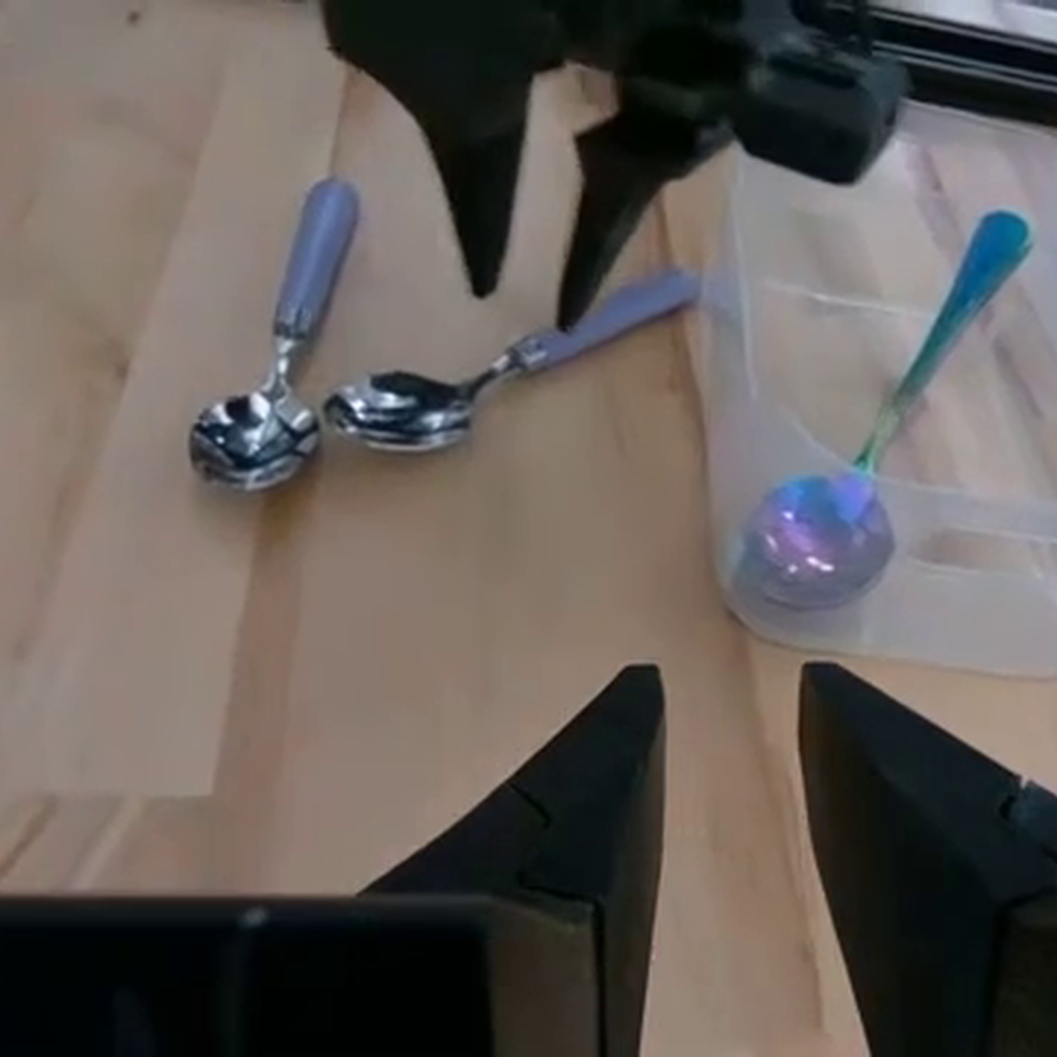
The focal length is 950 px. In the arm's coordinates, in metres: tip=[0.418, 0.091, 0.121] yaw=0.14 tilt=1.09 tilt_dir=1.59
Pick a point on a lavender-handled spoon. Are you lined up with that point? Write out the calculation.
Lavender-handled spoon: pixel (403, 412)
Where the gripper would land, going straight down: (573, 1010)
Offset right in the image ≈ -0.063 m
Offset up in the image ≈ 0.157 m
Image right, in the arm's axes = (cos(yaw), sin(yaw)) = (cos(0.14), sin(0.14)) = (0.990, 0.140)
Image up, in the arm's axes = (-sin(yaw), cos(yaw)) = (-0.140, 0.990)
Move = offset right · image right + offset up · image up = -0.063 · (0.990, 0.140) + 0.157 · (-0.140, 0.990) = (-0.084, 0.147) m
Target = tip + move = (0.418, 0.091) + (-0.084, 0.147) = (0.334, 0.238) m
Distance to move = √((-0.084)² + 0.147²) = 0.169 m
Lined up (within 0.02 m)? 0.169 ≥ 0.02, so no
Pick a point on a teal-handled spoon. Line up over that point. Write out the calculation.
Teal-handled spoon: pixel (820, 532)
Where the gripper would land, going straight down: (573, 1010)
Offset right in the image ≈ 0.052 m
Offset up in the image ≈ 0.107 m
Image right, in the arm's axes = (cos(yaw), sin(yaw)) = (cos(0.14), sin(0.14)) = (0.990, 0.140)
Image up, in the arm's axes = (-sin(yaw), cos(yaw)) = (-0.140, 0.990)
Move = offset right · image right + offset up · image up = 0.052 · (0.990, 0.140) + 0.107 · (-0.140, 0.990) = (0.036, 0.113) m
Target = tip + move = (0.418, 0.091) + (0.036, 0.113) = (0.454, 0.204) m
Distance to move = √(0.036² + 0.113²) = 0.119 m
Lined up before moving (within 0.02 m)? 0.119 ≥ 0.02, so no
